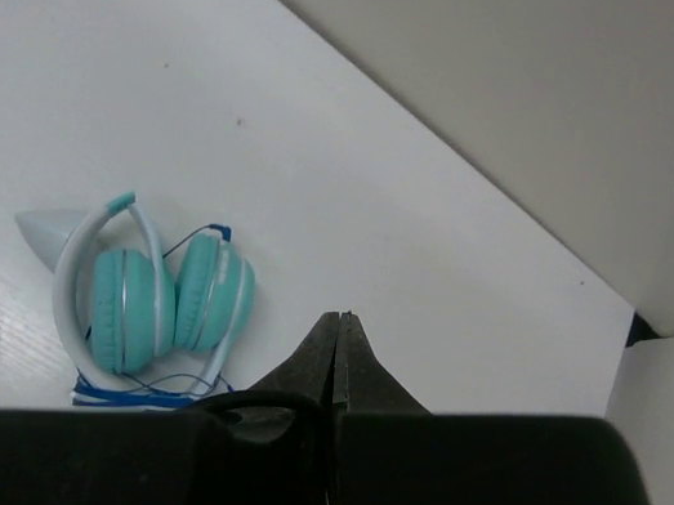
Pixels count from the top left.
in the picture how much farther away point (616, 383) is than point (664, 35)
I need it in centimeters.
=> 29.7
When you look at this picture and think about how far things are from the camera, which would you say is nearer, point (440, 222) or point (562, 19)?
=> point (562, 19)
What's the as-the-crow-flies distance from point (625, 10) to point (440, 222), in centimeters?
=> 25.8
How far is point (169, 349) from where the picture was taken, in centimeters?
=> 37.2
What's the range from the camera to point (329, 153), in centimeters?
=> 51.7
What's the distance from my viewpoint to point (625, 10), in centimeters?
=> 36.2
